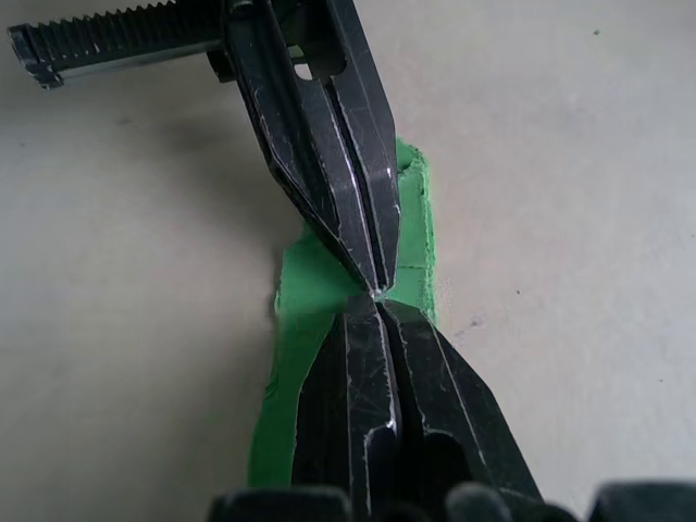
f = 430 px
Prompt: Please report the distance between the lens and the spot at pixel (47, 431). (in centimeters) A rough figure will do.
Response: 10 centimetres, roughly.

Prompt: How much distance separates the camera from the spot at pixel (585, 381), in centimeters? A rough figure will do.
Response: It's roughly 11 centimetres from the lens.

Prompt: How far off is the spot at pixel (47, 431) from the spot at pixel (580, 194), in centimeters? A rough figure will do.
Response: That's roughly 16 centimetres.

Prompt: Give the 3D distance separating the spot at pixel (113, 165) and the spot at pixel (585, 381). (in centimeters) A rough figure will do.
Response: Around 15 centimetres.

